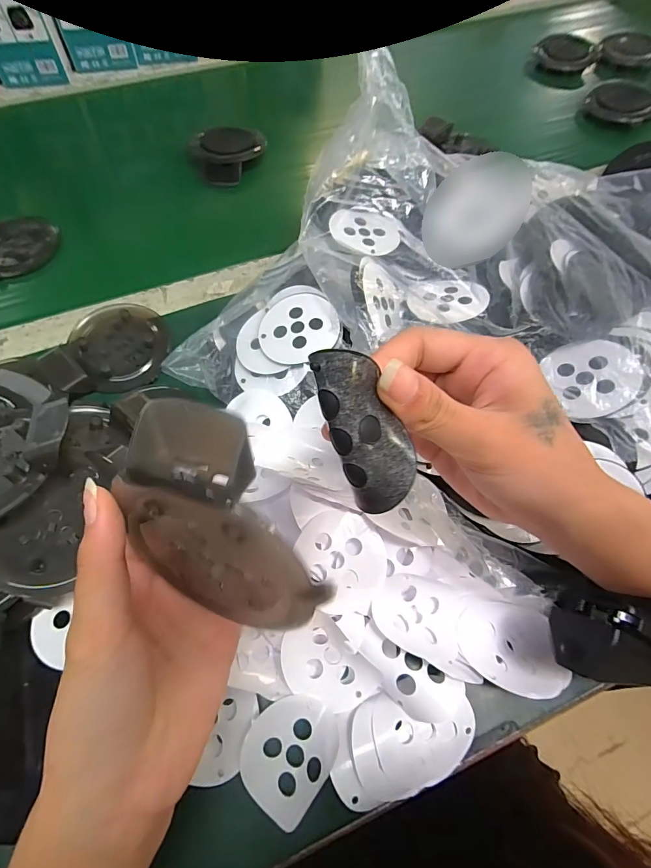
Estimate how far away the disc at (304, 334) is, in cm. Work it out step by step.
Endpoints: (258, 331), (340, 330)
True size ≈ 6.2 cm
Size in pixels = √((340 - 258)² + (331 - 330)²) = 82 px
Focal length ≈ 380 px
Depth = focal length · true size / size in pixels = 380 · 6.2 / 82 = 28.7 cm
